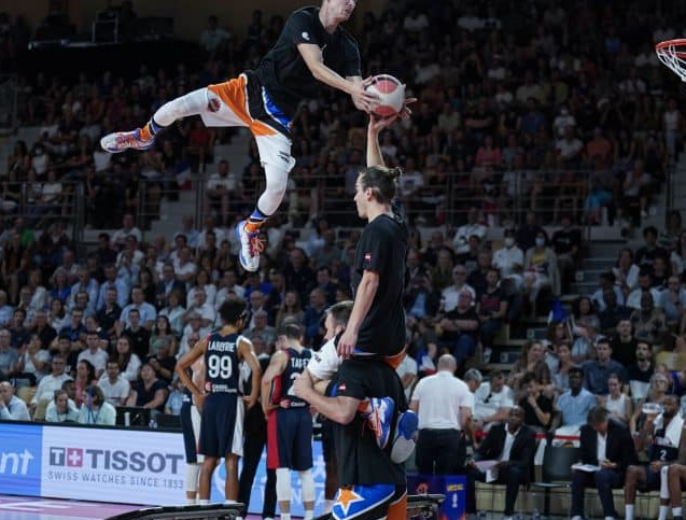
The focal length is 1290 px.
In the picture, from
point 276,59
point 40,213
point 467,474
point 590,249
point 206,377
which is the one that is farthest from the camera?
point 40,213

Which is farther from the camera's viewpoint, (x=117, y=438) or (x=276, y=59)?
(x=117, y=438)

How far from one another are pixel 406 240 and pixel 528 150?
13.8 m

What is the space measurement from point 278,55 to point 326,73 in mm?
590

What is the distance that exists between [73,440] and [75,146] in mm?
9481

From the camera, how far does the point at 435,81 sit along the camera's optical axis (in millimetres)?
21888

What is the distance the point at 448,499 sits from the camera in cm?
1383

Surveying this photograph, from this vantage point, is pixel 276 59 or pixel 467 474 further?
pixel 467 474

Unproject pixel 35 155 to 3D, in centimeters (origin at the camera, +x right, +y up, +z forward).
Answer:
(-573, 194, 2398)

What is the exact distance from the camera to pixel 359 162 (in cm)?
2087

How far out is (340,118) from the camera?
22383 millimetres

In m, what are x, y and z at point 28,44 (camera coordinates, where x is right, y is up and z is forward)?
(-6.74, 4.62, 27.63)

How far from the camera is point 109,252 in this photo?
68.3ft

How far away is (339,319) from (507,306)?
10.4 m

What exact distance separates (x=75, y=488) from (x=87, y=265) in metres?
5.72

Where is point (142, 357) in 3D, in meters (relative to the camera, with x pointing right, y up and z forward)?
(-2.81, -1.37, 18.08)

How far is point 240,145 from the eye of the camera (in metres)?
23.8

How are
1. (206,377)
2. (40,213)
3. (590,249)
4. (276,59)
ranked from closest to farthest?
(276,59)
(206,377)
(590,249)
(40,213)

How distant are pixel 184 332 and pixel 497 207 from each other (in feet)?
16.7

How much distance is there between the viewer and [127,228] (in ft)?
70.7

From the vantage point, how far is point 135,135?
7.70 meters

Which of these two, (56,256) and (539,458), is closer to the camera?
(539,458)

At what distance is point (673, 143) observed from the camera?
19.2 m
